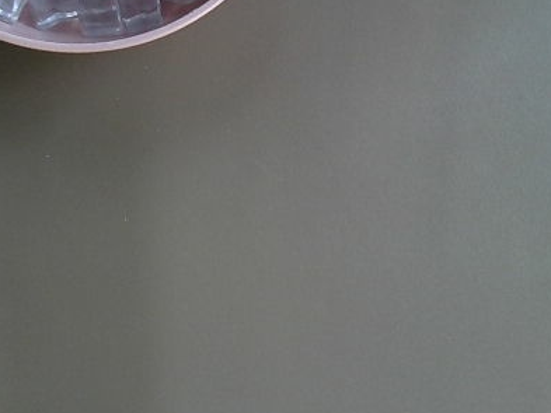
quick check: the spot at pixel (x=474, y=4) or the spot at pixel (x=103, y=31) closer to cam?
The spot at pixel (x=103, y=31)
If I drew a straight line from the spot at pixel (x=369, y=293) to the spot at pixel (x=119, y=276), how long would it be in inches?
Approx. 5.6 inches
What's the length of the vector from the spot at pixel (x=260, y=380) to the spot at pixel (x=139, y=268) in inches?
Approx. 3.7 inches
the camera and the spot at pixel (x=119, y=276) more than 7.8 inches apart?
Yes
What's the distance between the spot at pixel (x=474, y=4) and the spot at pixel (x=103, y=31) in inches?
Approx. 8.1 inches
Find the distance between the spot at pixel (x=260, y=380) and the camera. (in inches)
Approx. 15.0 inches
Compute the depth of the spot at pixel (x=105, y=339) in camera coordinates. (in inches)
Approx. 14.6 inches
